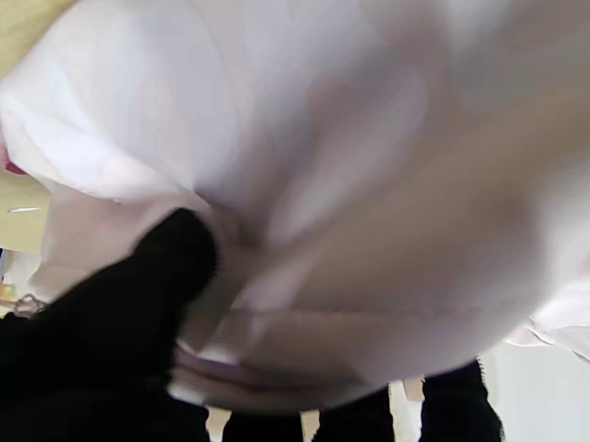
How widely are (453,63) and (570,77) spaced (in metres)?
0.025

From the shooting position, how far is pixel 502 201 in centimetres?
8.9

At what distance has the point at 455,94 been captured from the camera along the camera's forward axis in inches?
3.73

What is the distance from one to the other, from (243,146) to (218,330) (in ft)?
0.175

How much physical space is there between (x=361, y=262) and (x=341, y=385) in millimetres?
32

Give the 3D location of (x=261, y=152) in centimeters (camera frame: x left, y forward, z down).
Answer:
(1.0, 11.1, -2.0)

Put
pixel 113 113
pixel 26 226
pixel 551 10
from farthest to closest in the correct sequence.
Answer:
pixel 26 226 > pixel 113 113 > pixel 551 10

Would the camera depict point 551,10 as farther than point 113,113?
No

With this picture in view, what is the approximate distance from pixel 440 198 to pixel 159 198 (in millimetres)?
99

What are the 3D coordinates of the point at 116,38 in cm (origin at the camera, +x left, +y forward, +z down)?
(5.4, 11.3, -5.5)

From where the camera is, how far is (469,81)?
0.093 m

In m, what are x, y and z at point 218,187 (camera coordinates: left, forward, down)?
(0.024, 0.119, -0.011)

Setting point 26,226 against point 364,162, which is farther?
point 26,226

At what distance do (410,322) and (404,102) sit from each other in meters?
0.055

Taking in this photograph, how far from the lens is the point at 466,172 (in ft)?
0.301

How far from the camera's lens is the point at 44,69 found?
0.418 ft

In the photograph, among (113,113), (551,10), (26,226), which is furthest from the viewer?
(26,226)

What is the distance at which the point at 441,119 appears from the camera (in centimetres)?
9.6

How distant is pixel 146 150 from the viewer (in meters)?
0.129

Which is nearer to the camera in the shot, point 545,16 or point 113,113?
point 545,16

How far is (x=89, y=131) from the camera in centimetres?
13.6

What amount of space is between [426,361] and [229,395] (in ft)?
0.169

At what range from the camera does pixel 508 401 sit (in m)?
0.472
